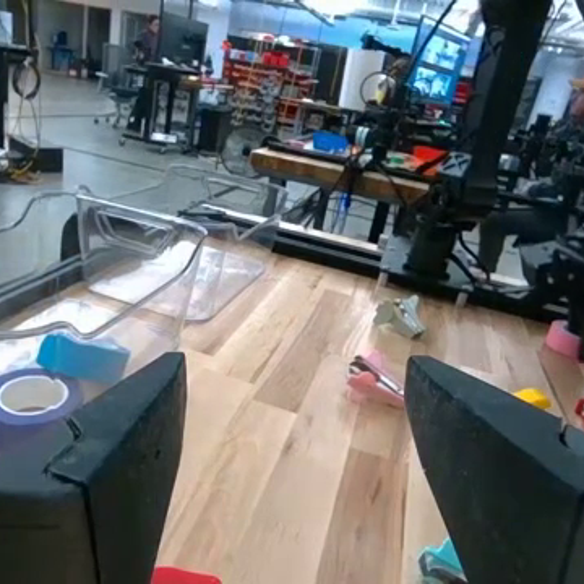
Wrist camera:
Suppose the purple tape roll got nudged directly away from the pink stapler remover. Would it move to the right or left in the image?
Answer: Left
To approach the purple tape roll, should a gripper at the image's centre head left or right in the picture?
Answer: Left
